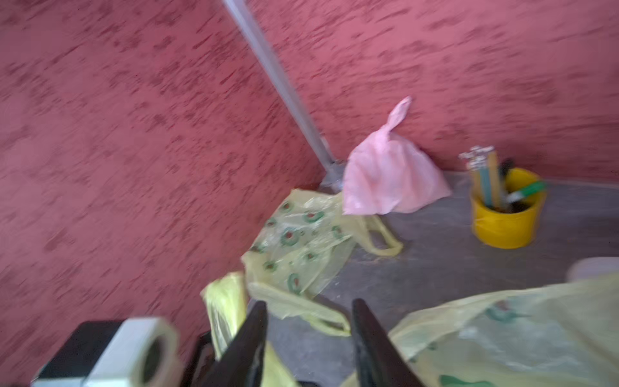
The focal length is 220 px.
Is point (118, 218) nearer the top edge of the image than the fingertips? Yes.
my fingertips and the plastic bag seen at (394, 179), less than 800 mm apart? Yes.
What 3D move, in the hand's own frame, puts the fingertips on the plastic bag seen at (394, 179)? 195 mm to the right, then 111 mm down, then 384 mm forward.
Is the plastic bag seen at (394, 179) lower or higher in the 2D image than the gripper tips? Higher.
